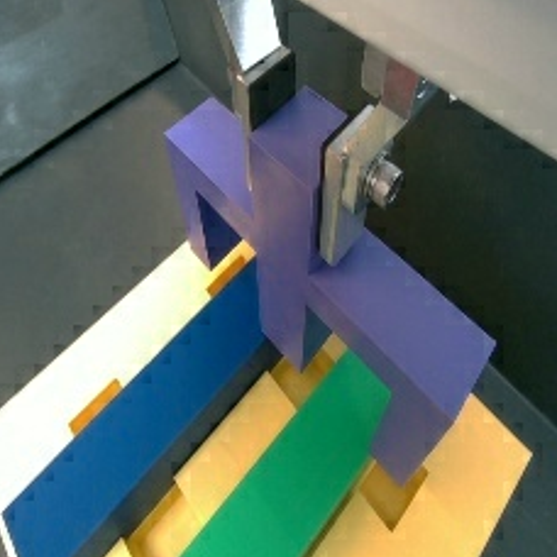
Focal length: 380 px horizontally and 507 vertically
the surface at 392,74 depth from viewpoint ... 4.1 inches
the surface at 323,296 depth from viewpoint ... 5.9 inches
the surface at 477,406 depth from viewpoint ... 8.6 inches
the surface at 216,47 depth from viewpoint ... 15.6 inches
